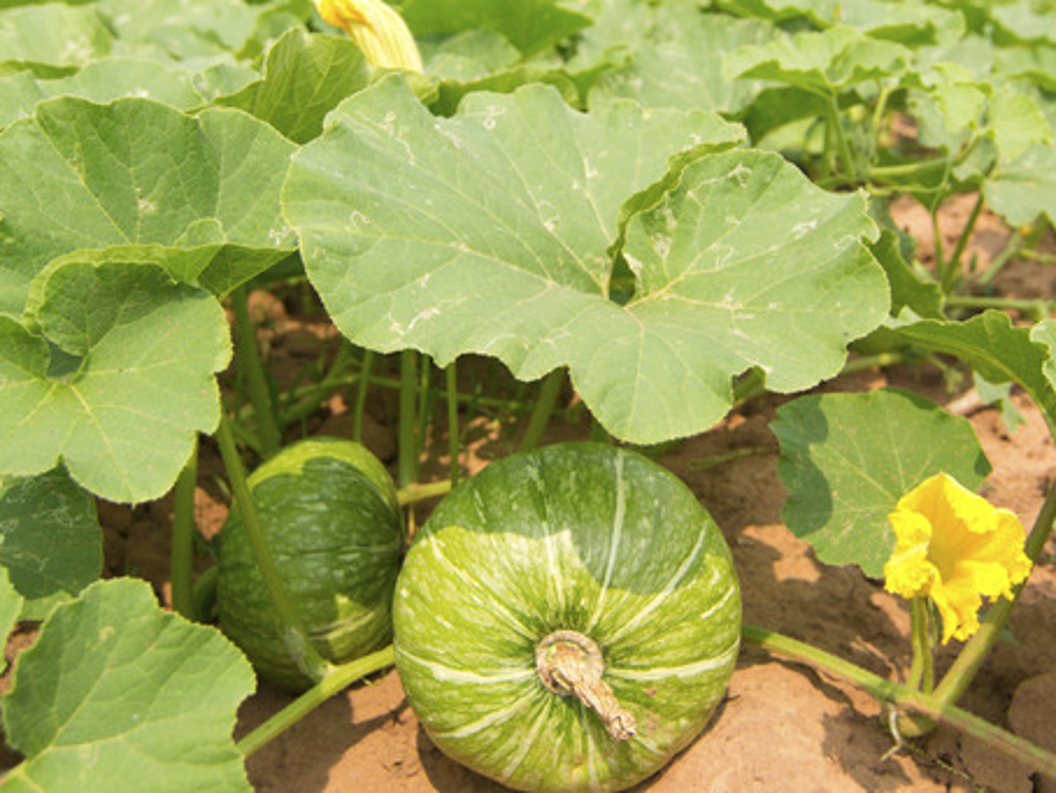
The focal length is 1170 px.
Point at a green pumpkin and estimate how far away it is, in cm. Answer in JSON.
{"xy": [566, 622], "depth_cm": 54.9}
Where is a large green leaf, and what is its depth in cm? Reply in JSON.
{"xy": [559, 236], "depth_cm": 57.2}
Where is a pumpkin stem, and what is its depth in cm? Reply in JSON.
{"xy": [582, 677], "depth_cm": 51.9}
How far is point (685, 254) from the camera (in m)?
0.556
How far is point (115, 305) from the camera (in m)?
0.468
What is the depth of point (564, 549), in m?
0.548
